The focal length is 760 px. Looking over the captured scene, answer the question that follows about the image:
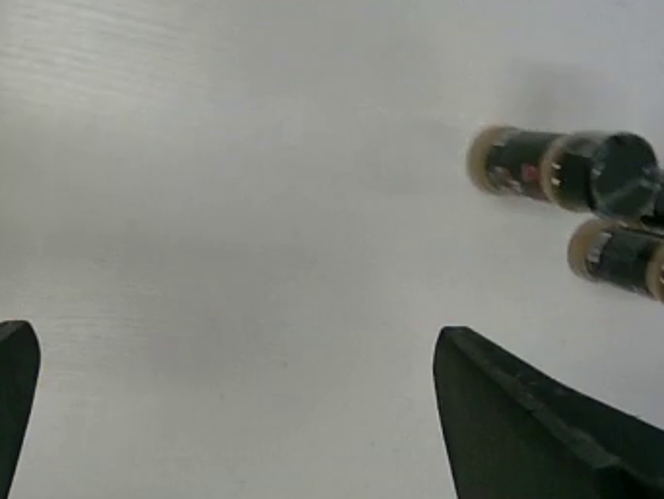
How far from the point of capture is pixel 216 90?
38.5cm

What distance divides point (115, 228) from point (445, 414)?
0.27 metres

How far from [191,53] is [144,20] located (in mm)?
28

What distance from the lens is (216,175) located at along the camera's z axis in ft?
1.29

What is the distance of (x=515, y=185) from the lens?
41.1cm

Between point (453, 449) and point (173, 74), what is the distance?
11.23 inches

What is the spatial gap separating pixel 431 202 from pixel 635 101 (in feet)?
0.48

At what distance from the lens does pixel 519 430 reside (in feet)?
0.34

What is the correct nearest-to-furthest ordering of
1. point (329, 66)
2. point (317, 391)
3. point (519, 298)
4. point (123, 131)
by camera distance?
point (123, 131) → point (329, 66) → point (317, 391) → point (519, 298)

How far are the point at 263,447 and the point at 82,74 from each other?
0.23 meters

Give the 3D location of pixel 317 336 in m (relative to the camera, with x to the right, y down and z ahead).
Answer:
(-0.009, 0.049, 0.431)

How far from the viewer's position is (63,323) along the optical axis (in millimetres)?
379

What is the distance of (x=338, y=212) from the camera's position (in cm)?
42.1

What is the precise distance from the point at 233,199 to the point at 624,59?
0.826 feet

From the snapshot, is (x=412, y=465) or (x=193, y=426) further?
(x=412, y=465)

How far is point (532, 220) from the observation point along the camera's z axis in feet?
1.53

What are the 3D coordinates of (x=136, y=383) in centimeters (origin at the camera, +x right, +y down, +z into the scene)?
(-10.5, 7.2, 39.9)

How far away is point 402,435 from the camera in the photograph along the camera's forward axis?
0.46 m

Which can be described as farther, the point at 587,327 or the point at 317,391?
the point at 587,327

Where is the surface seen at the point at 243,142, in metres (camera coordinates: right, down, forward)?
(-0.047, -0.056, 0.395)

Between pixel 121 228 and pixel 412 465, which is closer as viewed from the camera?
pixel 121 228

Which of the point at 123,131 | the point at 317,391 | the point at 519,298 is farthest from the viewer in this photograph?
the point at 519,298

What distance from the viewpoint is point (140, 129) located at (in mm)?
375
